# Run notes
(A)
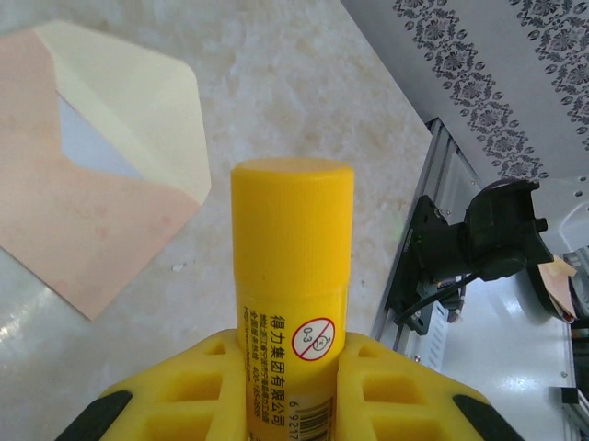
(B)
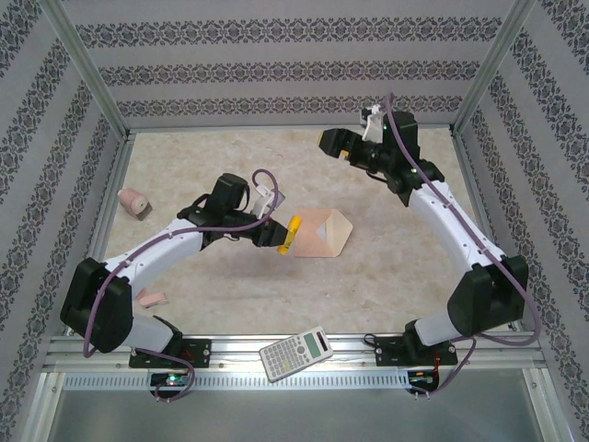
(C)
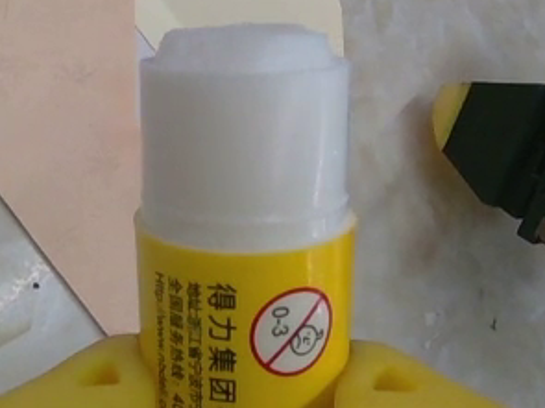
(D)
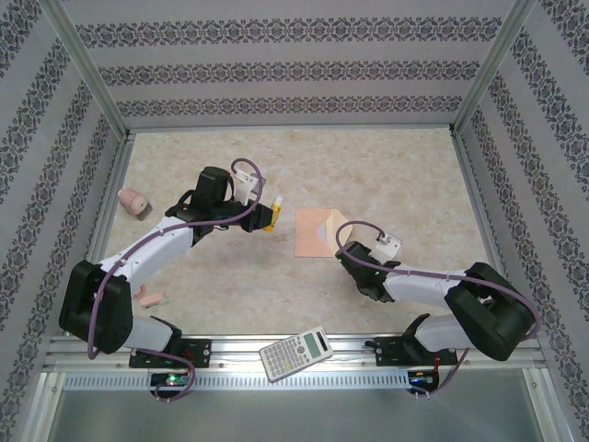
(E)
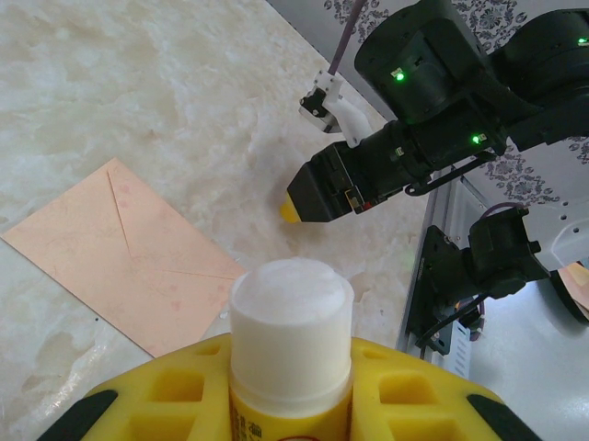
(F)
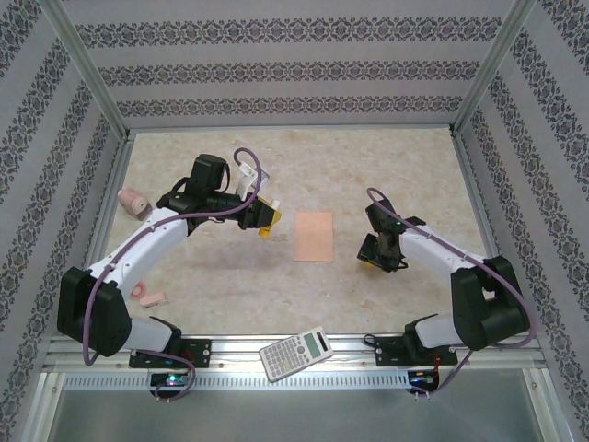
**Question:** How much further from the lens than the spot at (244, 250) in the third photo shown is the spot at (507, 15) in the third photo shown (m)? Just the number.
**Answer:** 0.390

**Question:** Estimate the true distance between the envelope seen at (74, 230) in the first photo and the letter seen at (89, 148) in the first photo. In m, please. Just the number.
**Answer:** 0.058

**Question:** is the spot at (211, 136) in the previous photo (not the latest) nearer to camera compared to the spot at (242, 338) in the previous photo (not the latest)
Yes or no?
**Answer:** no

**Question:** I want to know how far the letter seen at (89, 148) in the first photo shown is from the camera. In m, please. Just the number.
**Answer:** 0.238

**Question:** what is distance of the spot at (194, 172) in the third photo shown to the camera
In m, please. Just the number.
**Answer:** 0.073

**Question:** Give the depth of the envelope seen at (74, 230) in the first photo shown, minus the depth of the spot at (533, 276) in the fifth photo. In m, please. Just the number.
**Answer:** -0.181

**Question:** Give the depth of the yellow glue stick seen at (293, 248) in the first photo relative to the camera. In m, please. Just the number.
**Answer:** 0.070

